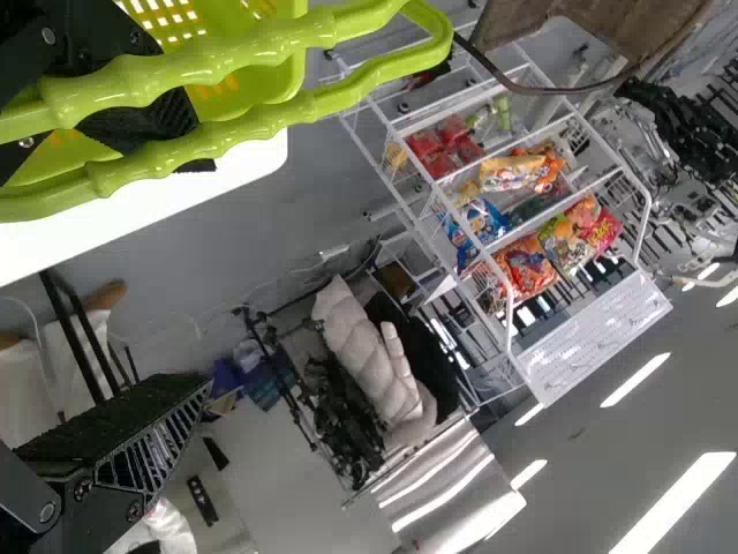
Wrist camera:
The depth of the spot at pixel (664, 115) exceeds that of the spot at pixel (366, 451) by 0.50 metres.
The depth of the spot at pixel (713, 53) exceeds that of the spot at pixel (479, 146) by 3.08 metres.
The depth of the spot at pixel (406, 292) exceeds that of the spot at pixel (518, 217) by 2.08 metres.
The spot at pixel (516, 252) is at a depth of 1.66 metres.
